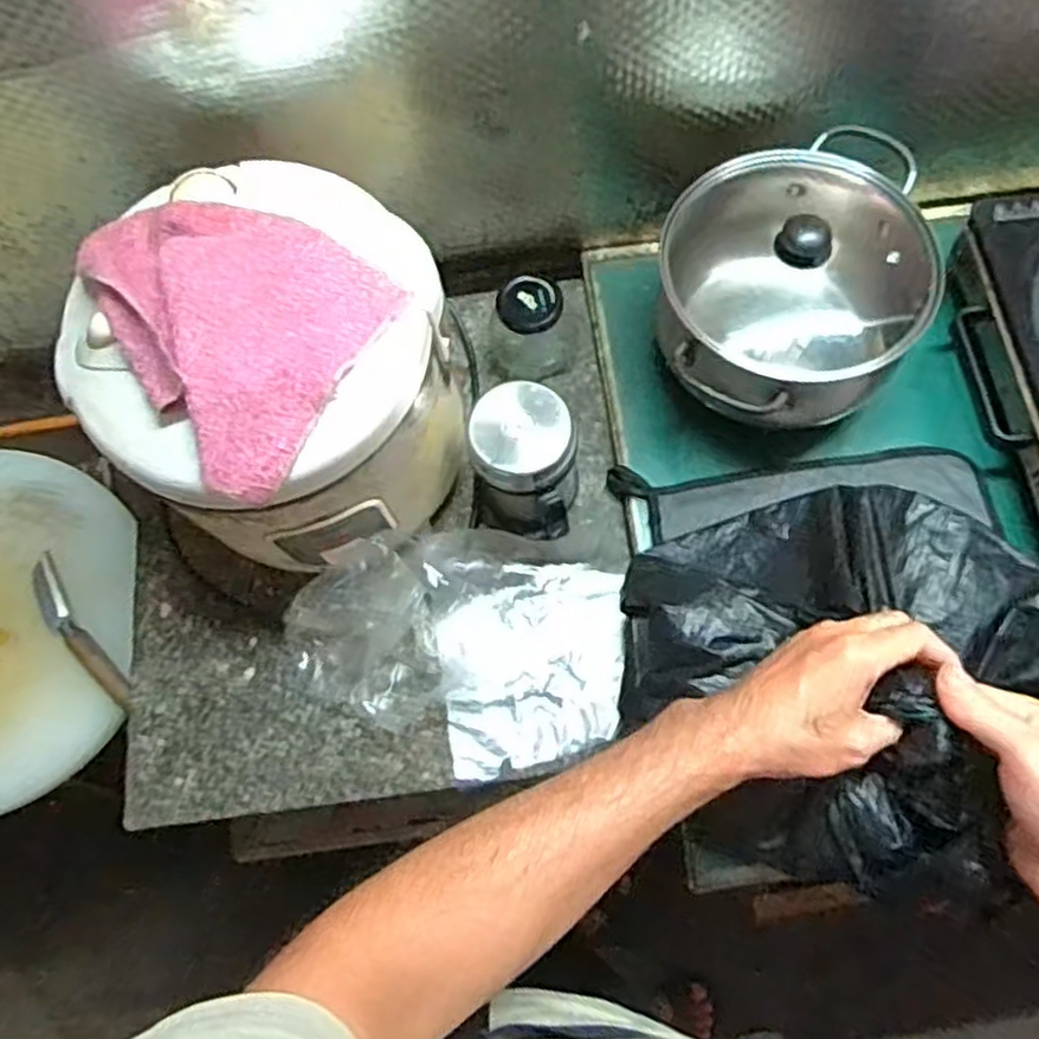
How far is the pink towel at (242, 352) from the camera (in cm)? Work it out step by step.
Edges: (81, 244), (323, 412)
True size ~ 19.0 cm
Size in pixels = sqrt((323 - 81)**2 + (412 - 244)**2) = 295 px
Focal length ~ 830 px
Depth = focal length * true size / size in pixels = 830 * 19.0 / 295 = 53.5 cm
